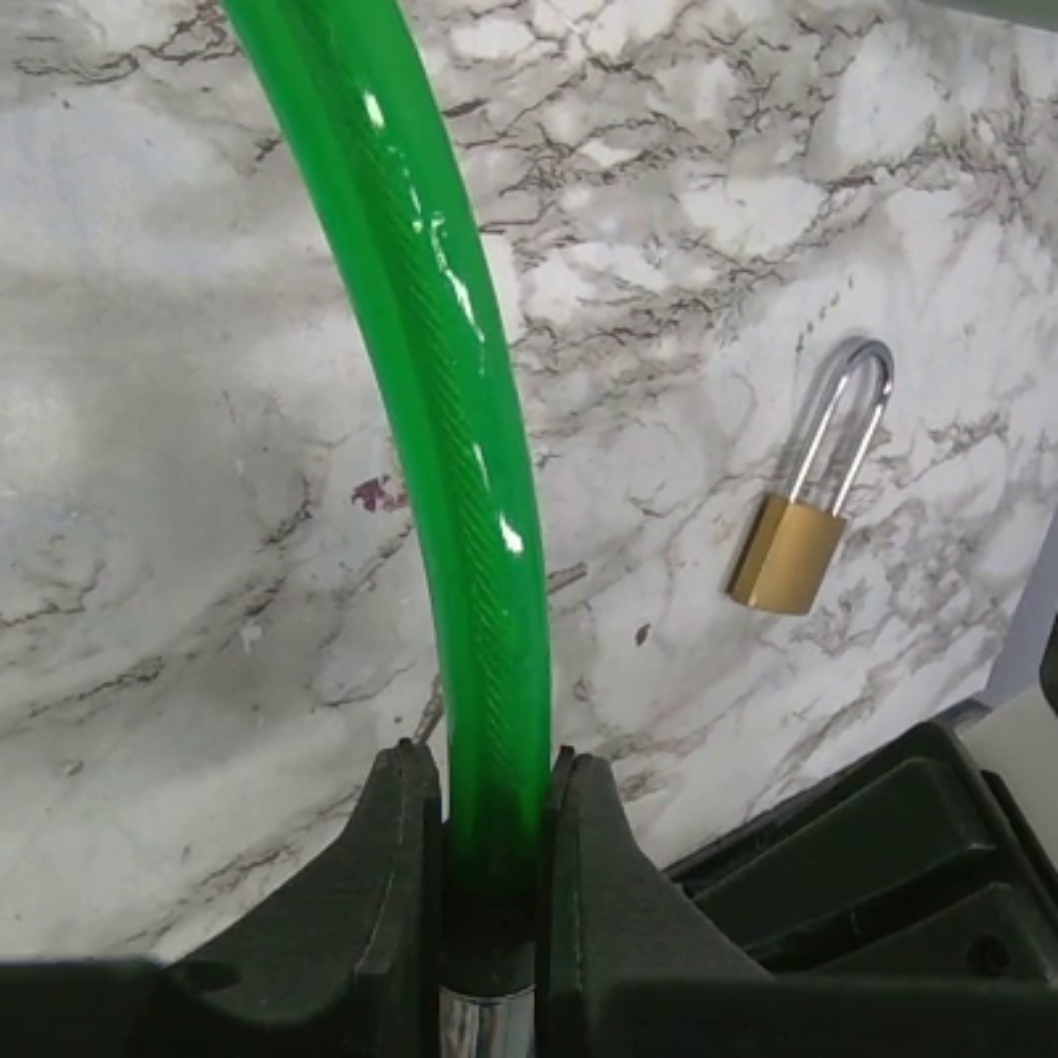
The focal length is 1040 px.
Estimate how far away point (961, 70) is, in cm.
38.2
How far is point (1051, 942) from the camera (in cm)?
18.6
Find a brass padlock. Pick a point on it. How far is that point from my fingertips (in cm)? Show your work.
Where the fingertips would meet: pixel (506, 779), depth ≈ 14.9 cm
Brass padlock: pixel (789, 548), depth ≈ 41.8 cm
Forward = object depth − fingertip depth = 41.8 − 14.9 = 26.9 cm
Right of the fingertips ≈ 10.2 cm
Down from the fingertips ≈ -5.9 cm
Straight-line distance = √(forward² + right² + down²) = √(26.9² + 10.2² + (-5.9)²) = 29.4 cm
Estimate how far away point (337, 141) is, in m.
0.08
